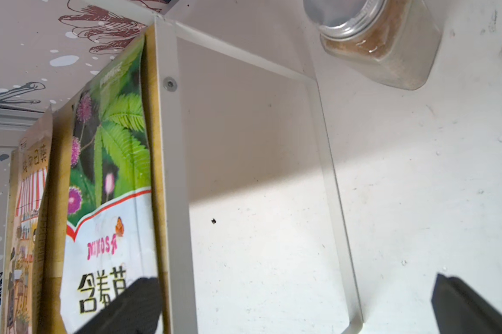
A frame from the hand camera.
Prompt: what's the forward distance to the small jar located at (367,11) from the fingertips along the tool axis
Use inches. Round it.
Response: Roughly 3 in.

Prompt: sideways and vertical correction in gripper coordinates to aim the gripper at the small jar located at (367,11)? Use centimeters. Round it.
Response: Right by 3 cm; up by 7 cm.

